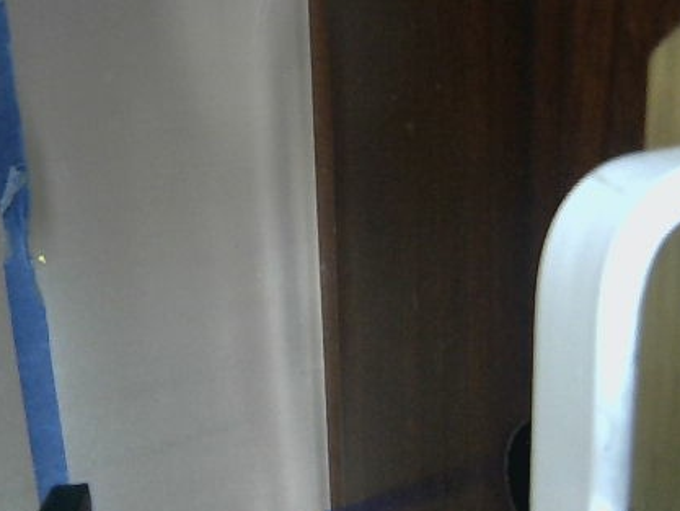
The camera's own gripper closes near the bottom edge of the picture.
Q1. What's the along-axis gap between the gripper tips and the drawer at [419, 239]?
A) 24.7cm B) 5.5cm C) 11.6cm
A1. B) 5.5cm

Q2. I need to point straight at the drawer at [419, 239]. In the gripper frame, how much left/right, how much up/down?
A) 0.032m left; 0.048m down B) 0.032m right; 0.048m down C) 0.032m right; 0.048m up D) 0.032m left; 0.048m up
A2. C) 0.032m right; 0.048m up

